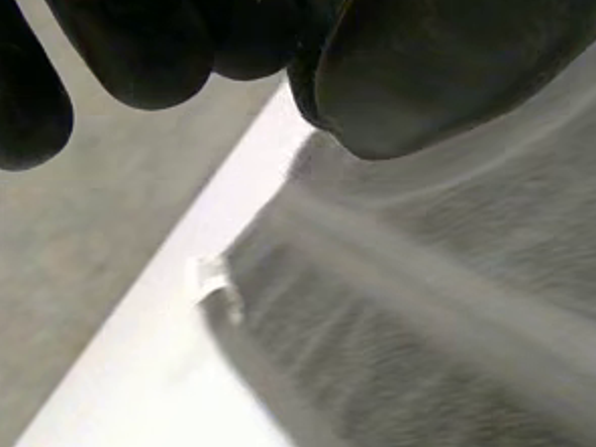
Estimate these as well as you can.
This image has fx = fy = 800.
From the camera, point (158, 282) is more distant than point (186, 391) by 11.9 cm.
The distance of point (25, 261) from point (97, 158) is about 9.7 cm.
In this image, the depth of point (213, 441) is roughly 44.2 cm.
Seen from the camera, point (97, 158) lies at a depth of 61.4 cm.
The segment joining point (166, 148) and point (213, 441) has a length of 27.2 cm.
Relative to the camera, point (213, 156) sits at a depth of 65.5 cm.
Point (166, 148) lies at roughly 63.7 cm from the camera.
